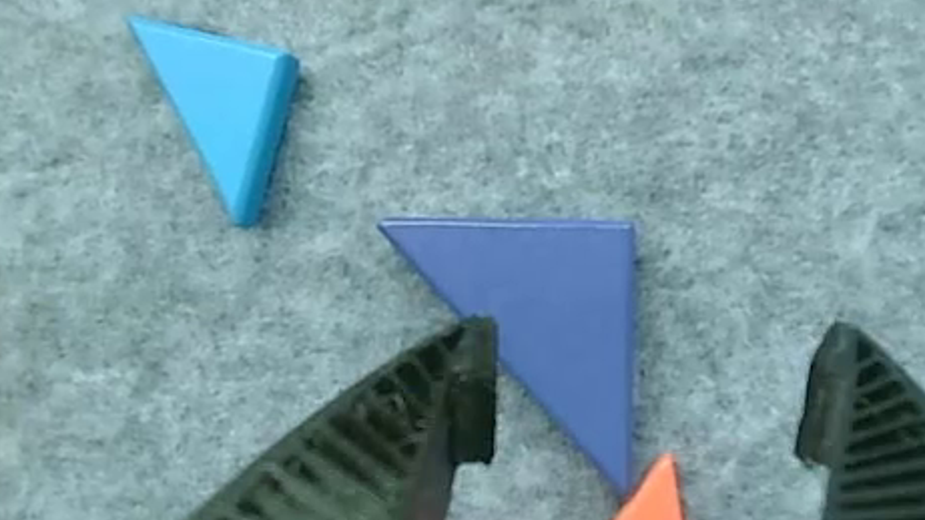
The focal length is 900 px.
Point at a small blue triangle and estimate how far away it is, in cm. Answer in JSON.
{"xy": [231, 87], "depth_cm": 17.2}
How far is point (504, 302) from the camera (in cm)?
16.1
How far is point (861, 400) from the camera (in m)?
0.109
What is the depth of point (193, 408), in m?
0.174
